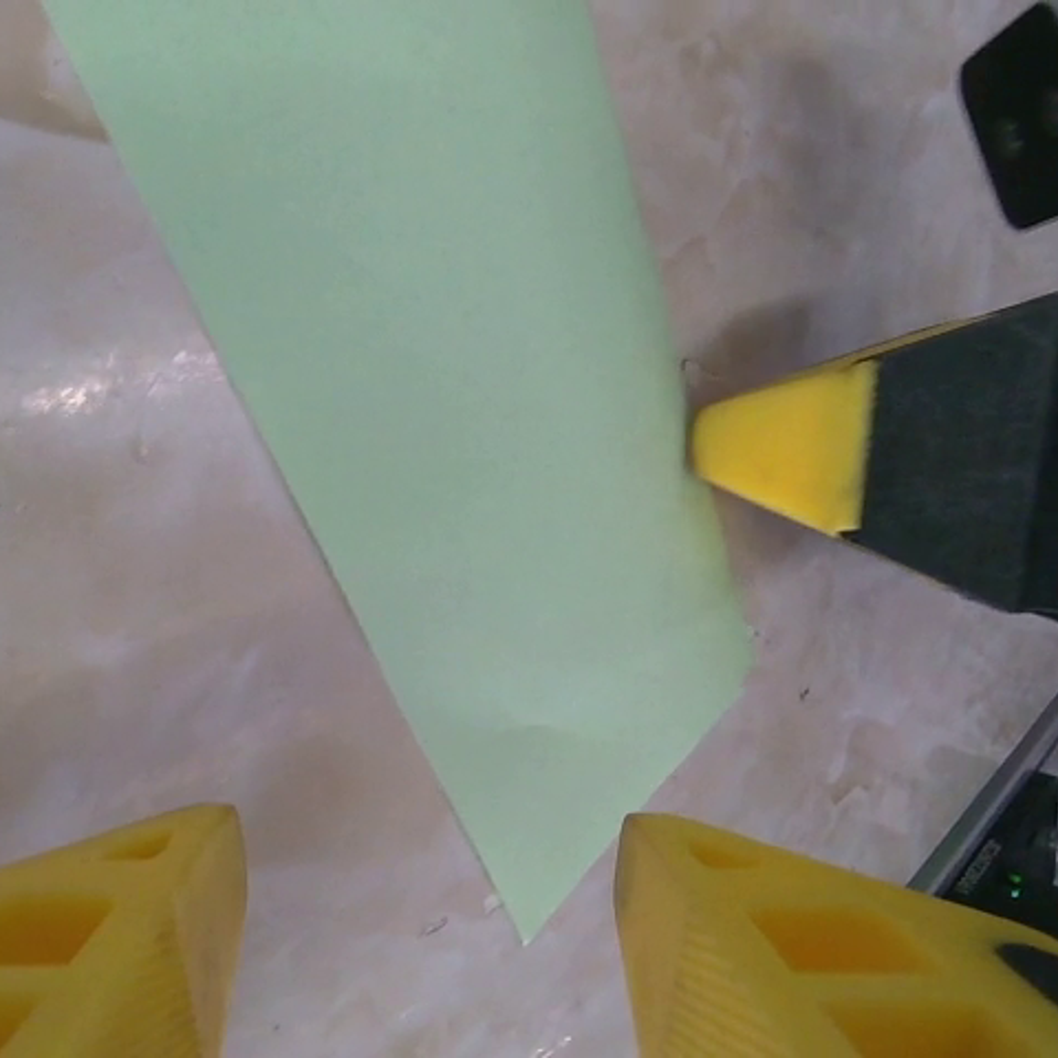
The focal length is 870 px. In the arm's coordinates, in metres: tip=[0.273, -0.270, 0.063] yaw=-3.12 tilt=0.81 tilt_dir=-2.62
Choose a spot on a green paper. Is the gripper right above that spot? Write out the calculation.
Green paper: at (386, 192)
Going straight down, the gripper lands at: (210, 740)
Offset right in the picture ≈ 0.031 m
Offset up in the picture ≈ 0.084 m
Picture right, in the arm's axes = (cos(yaw), sin(yaw)) = (cos(-3.12), sin(-3.12)) = (-1.000, -0.022)
Picture up, in the arm's axes = (-sin(yaw), cos(yaw)) = (0.022, -1.000)
Move = offset right · picture right + offset up · picture up = 0.031 · (-1.000, -0.022) + 0.084 · (0.022, -1.000) = (-0.029, -0.085) m
New position = tip + move = (0.273, -0.270) + (-0.029, -0.085) = (0.244, -0.355) m
Distance to move = √((-0.029)² + (-0.085)²) = 0.090 m
Lined up (within 0.02 m)? 0.090 ≥ 0.02, so no
